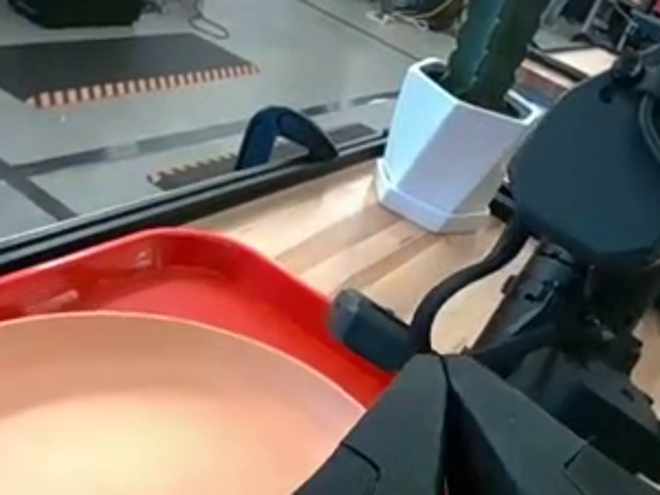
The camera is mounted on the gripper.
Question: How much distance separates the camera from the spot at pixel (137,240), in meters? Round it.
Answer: About 0.51 m.

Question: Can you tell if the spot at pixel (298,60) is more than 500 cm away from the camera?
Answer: No.

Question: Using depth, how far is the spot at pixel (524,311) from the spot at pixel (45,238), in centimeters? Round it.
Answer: About 33 cm.

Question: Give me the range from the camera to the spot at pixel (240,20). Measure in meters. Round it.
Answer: About 4.50 m.

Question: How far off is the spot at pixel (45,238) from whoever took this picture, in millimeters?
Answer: About 490 mm.

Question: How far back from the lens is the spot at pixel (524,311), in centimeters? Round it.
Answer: About 30 cm.

